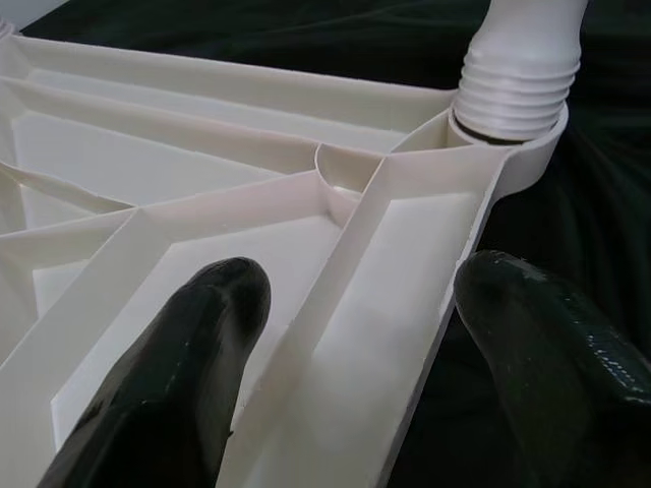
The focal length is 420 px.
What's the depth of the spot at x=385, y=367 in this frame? 5.8 in
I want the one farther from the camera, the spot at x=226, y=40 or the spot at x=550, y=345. the spot at x=226, y=40
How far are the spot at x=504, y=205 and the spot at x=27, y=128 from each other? 13.0 in
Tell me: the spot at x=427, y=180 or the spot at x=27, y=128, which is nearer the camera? the spot at x=427, y=180
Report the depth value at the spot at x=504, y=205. 8.0 in
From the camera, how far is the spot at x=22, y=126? 12.0 in
